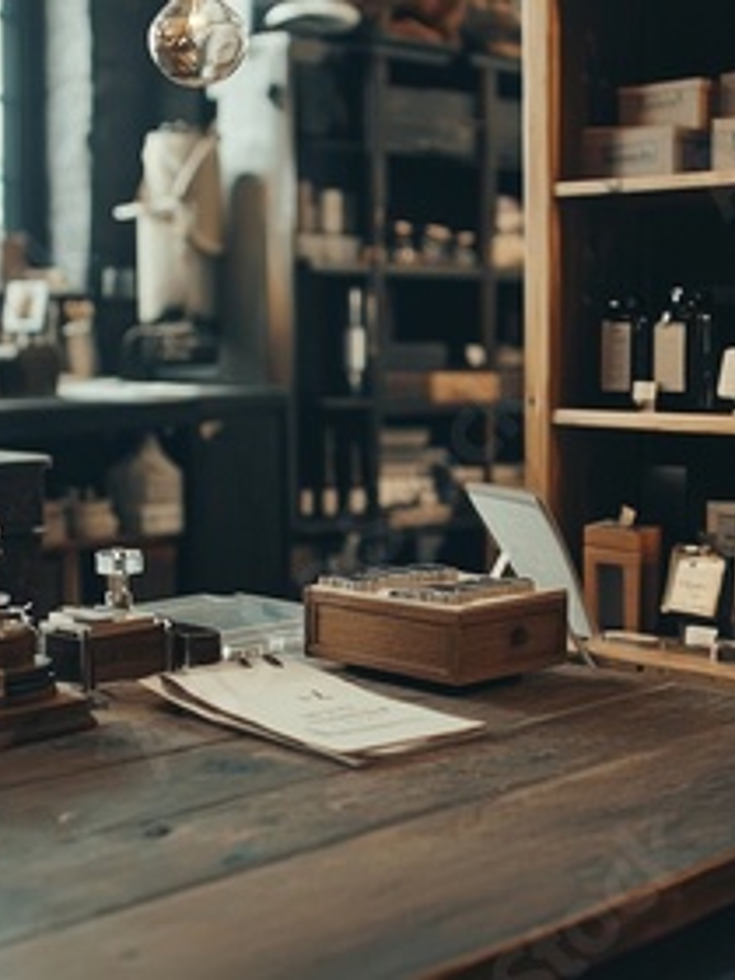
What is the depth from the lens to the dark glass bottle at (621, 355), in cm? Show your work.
Edges: (621, 298), (621, 398)
Actual span across the view ≈ 19.1 cm
Apparent span = 398 - 298 = 100 px
Focal length ≈ 1670 px
Depth = focal length × actual span / apparent span = 1670 × 19.1 / 100 = 319.0 cm
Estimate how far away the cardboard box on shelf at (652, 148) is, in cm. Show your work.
Edges: (579, 152), (709, 150)
Actual span across the view ≈ 23.9 cm
Apparent span = √((709 - 579)² + (152 - 150)²) = 130 px
Depth = focal length × actual span / apparent span = 1670 × 23.9 / 130 = 307.0 cm
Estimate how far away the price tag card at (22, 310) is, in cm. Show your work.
Edges: (25, 279), (25, 334)
Actual span across the view ≈ 17.5 cm
Apparent span = 334 - 279 = 55 px
Depth = focal length × actual span / apparent span = 1670 × 17.5 / 55 = 531.4 cm
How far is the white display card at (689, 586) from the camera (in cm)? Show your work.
Edges: (665, 586), (723, 586)
Actual span across the view ≈ 10.5 cm
Apparent span = 723 - 665 = 58 px
Depth = focal length × actual span / apparent span = 1670 × 10.5 / 58 = 302.3 cm
